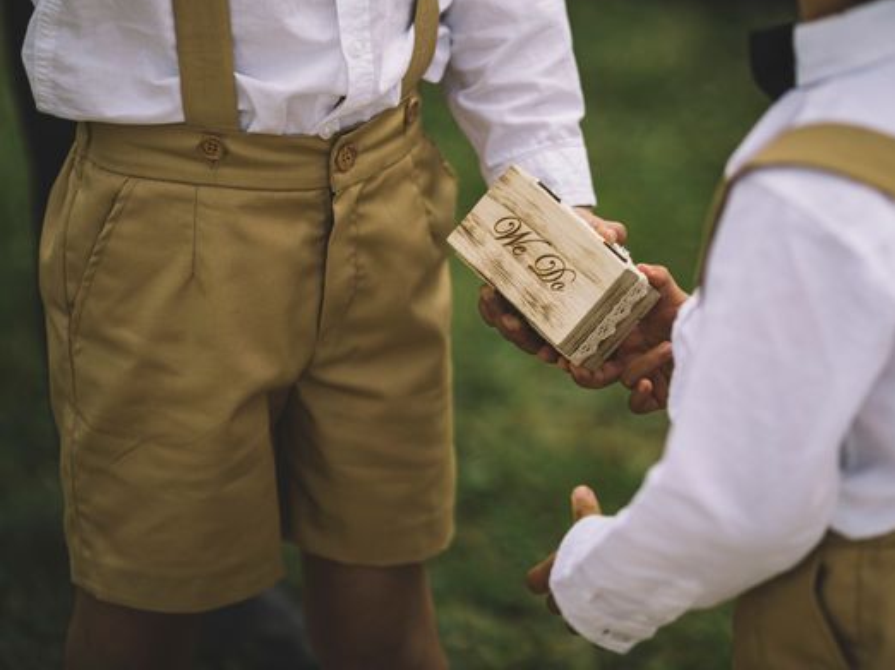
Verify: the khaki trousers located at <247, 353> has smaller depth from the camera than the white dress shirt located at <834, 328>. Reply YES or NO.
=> NO.
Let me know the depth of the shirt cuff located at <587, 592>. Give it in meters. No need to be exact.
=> That's 1.35 meters.
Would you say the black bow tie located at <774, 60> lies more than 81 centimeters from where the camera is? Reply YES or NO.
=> YES.
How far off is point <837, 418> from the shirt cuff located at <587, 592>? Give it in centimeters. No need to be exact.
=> approx 23 centimeters
